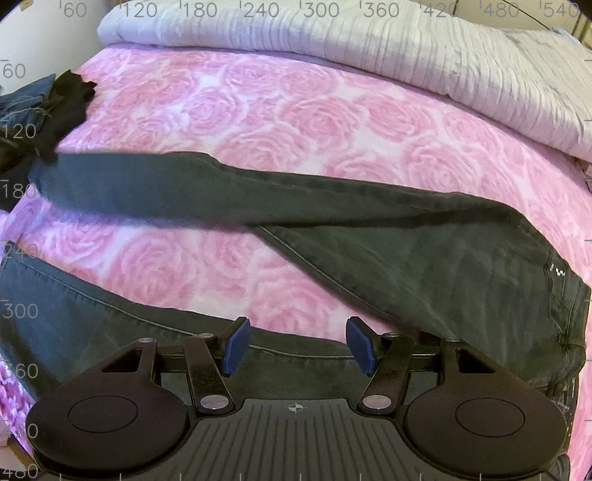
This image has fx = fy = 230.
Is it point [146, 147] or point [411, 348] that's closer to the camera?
point [411, 348]

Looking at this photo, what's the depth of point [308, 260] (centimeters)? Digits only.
21.5

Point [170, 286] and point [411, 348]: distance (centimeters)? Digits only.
21.3

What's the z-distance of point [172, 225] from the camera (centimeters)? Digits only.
22.9

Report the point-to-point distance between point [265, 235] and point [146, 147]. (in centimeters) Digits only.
23.4

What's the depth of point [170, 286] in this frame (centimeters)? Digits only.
20.8

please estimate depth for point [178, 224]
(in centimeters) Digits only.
23.0

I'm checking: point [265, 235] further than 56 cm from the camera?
no

